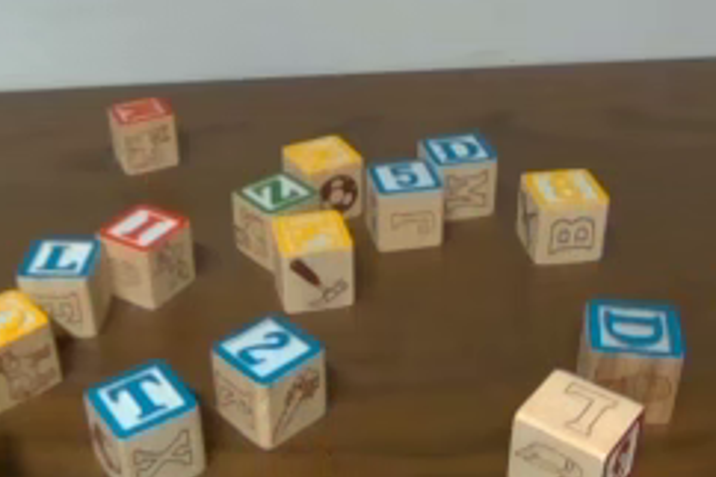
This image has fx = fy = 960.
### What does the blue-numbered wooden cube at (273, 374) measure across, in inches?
1.8 in

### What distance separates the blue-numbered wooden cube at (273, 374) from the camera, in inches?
12.9 in

